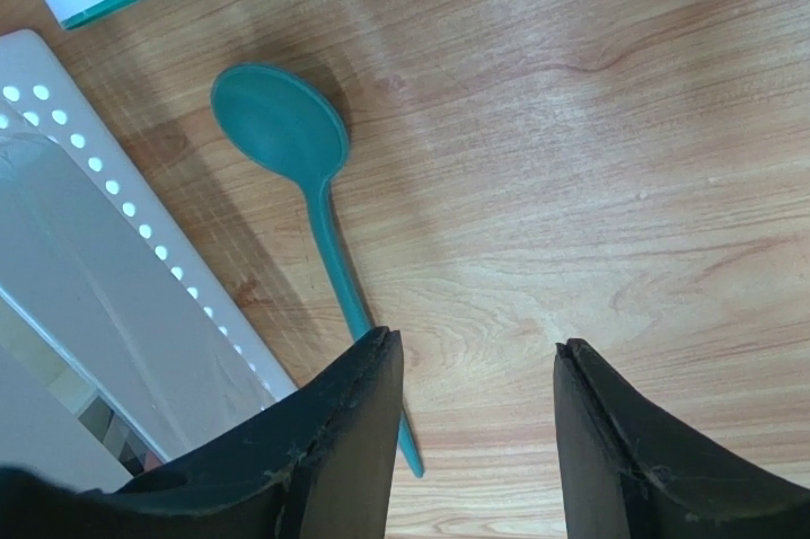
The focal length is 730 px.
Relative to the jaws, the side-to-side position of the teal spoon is 59mm left.
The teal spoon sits 216mm from the camera.
